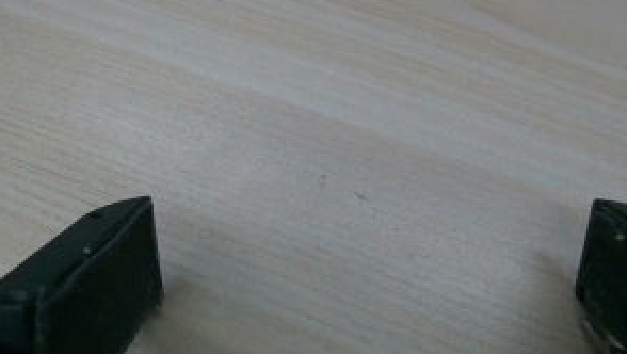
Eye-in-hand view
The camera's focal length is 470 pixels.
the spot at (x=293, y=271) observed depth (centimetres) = 10.4
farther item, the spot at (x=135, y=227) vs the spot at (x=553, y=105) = spot at (x=553, y=105)
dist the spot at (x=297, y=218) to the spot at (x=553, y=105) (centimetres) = 7.6
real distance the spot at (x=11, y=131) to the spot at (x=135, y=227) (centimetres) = 7.0
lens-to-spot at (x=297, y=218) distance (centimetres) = 11.0
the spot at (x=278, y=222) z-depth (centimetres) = 11.0
